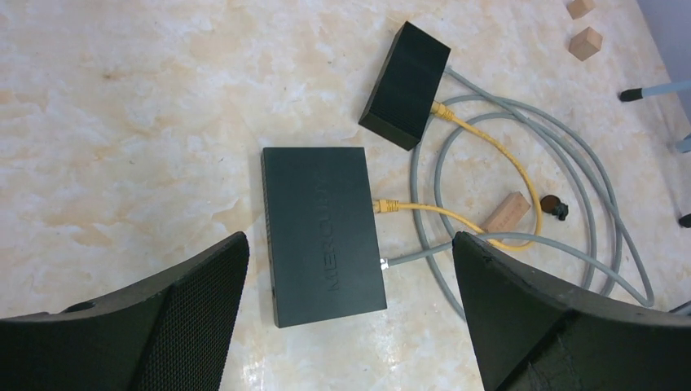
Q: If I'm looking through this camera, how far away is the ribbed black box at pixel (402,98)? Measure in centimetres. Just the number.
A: 38.3
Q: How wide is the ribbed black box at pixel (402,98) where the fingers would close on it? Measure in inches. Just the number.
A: 2.6
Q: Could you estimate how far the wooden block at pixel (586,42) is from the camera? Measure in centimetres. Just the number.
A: 52.7
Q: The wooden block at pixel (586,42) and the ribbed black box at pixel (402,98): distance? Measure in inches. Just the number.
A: 14.0
